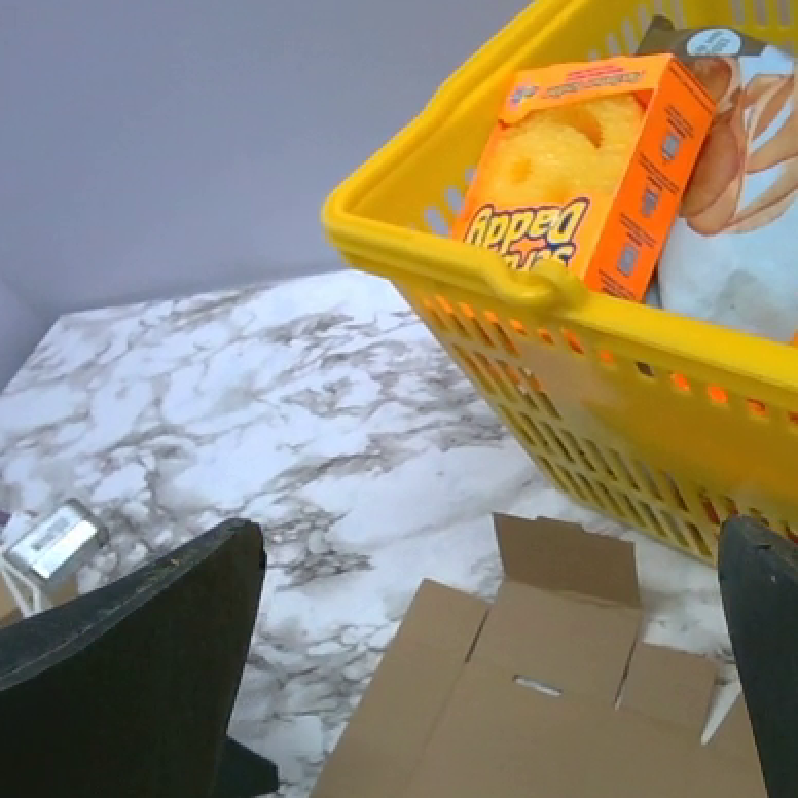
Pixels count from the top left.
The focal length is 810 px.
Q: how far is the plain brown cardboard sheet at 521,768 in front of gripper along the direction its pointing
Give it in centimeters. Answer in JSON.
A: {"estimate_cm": 5.5}
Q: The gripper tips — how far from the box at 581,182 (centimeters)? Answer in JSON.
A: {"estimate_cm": 24.7}
